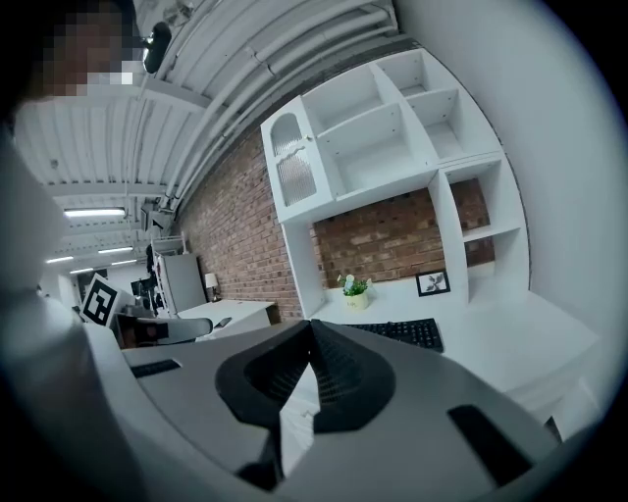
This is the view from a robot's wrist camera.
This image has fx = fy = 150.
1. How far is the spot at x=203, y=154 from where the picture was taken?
approx. 140.9 centimetres
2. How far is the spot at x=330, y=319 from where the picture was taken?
approx. 65.1 centimetres
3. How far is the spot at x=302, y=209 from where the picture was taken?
approx. 63.3 centimetres
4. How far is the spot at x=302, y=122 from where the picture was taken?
approx. 58.8 centimetres
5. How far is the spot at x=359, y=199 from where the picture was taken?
approx. 60.7 centimetres
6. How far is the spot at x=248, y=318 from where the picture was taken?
approx. 95.1 centimetres
